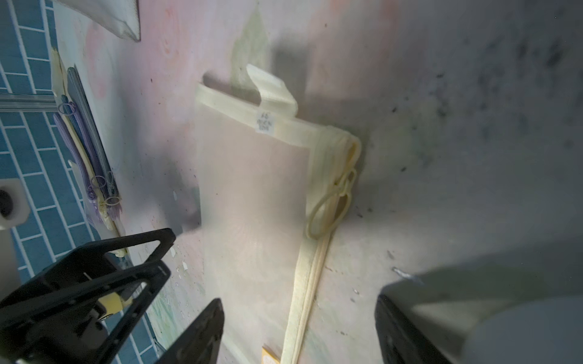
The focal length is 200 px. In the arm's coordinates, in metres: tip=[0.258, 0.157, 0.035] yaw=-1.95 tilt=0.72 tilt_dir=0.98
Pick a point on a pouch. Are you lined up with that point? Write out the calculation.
Pouch: at (252, 189)
Where the gripper would land if it went straight down: (322, 275)
Error right in the image ≈ -0.055 m
Error up in the image ≈ 0.034 m
Image right, in the arm's axes = (cos(yaw), sin(yaw)) = (cos(-1.95), sin(-1.95)) = (-0.370, -0.929)
Image up, in the arm's axes = (-sin(yaw), cos(yaw)) = (0.929, -0.370)
Move = error right × image right + error up × image up = -0.055 × (-0.370, -0.929) + 0.034 × (0.929, -0.370) = (0.052, 0.039) m
Goal = tip + move = (0.258, 0.157) + (0.052, 0.039) = (0.310, 0.196) m
Length of the move = √(0.052² + 0.039²) = 0.065 m
Lined up (within 0.02 m)? 0.065 ≥ 0.02, so no
